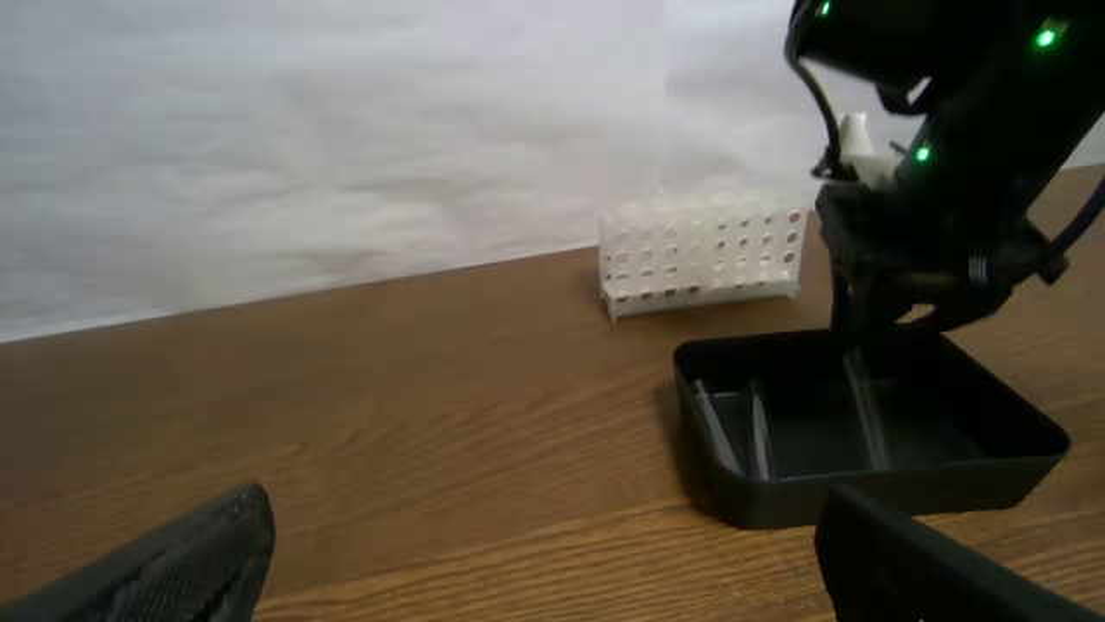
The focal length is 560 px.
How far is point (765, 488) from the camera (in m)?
0.28
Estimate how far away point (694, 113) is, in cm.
61.7
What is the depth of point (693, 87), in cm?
60.2
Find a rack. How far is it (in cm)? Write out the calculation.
Location: (707, 256)
Edge pixels: (599, 264), (802, 236)
Size in pixels = sqrt((802 - 599)**2 + (264 - 236)**2) = 205 px
True size ~ 18.6 cm
Distance from the camera = focal length * true size / size in pixels = 560 * 18.6 / 205 = 50.8 cm
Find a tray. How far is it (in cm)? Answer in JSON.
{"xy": [967, 476], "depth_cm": 29.2}
